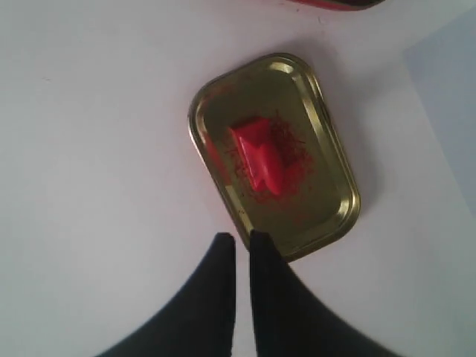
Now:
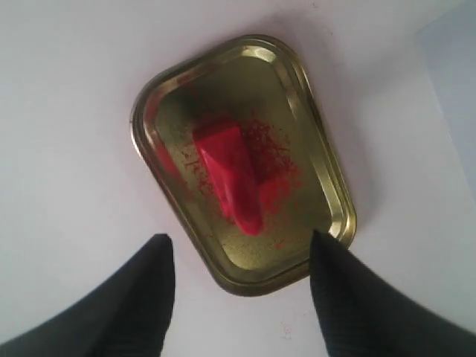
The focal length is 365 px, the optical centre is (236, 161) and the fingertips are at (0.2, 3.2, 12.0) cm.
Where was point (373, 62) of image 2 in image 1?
[371, 75]
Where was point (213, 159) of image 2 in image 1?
[248, 144]
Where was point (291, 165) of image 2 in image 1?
[306, 155]
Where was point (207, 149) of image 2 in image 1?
[244, 136]
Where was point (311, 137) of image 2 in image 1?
[322, 133]
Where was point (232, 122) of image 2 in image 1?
[261, 119]
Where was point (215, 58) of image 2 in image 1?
[249, 70]
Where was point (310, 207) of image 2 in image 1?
[321, 190]
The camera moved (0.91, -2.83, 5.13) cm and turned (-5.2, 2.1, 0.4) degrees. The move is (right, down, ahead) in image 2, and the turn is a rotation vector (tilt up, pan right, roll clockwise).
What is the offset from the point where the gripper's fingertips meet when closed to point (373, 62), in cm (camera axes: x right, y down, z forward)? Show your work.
In image 1: (371, 75)
Lens distortion: small
Corrected for the turn = (371, 75) rotated by (5.2, -2.1, -0.4) degrees = (359, 40)
Shift in y = 40 − 62 = -22 px
Pixels from centre = 40 − 161 = -121 px
Depth = (focal length × move down − pixels from centre × move ahead) ÷ shift = (365 × (-2.83) − (-121) × 5.13) ÷ (-22) = (-1032.95 − (-620.73)) ÷ (-22) = -412.22 ÷ (-22) = 18.7 cm
Right of the camera = (x − centre x) × depth ÷ focal length = (373 − 236) × 18.7 ÷ 365 = 7.0 cm
Down from the camera = (y − centre y) × depth ÷ focal length = (62 − 161) × 18.7 ÷ 365 = -5.1 cm
From the fingertips = (right, down, depth) − fingertips = (7.0, -5.1, 18.7) − (0.2, 3.2, 12.0) = (6.8, -8.3, 6.7) cm
Is that point where the fingertips would close? no
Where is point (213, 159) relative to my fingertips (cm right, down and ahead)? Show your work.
In image 1: (248, 144)
Lens distortion: small
Corrected for the turn = (248, 144) rotated by (5.2, -2.1, -0.4) degrees = (234, 111)
Shift in y = 111 − 159 = -48 px
Pixels from centre = 111 − 161 = -50 px
Depth = (focal length × move down − pixels from centre × move ahead) ÷ shift = (365 × (-2.83) − (-50) × 5.13) ÷ (-48) = (-1032.95 − (-256.5)) ÷ (-48) = -776.45 ÷ (-48) = 16.2 cm
Right of the camera = (x − centre x) × depth ÷ focal length = (213 − 236) × 16.2 ÷ 365 = -1.0 cm
Down from the camera = (y − centre y) × depth ÷ focal length = (159 − 161) × 16.2 ÷ 365 = -0.1 cm
From the fingertips = (right, down, depth) − fingertips = (-1.0, -0.1, 16.2) − (0.2, 3.2, 12.0) = (-1.2, -3.3, 4.2) cm
Is that point where the fingertips would close? no
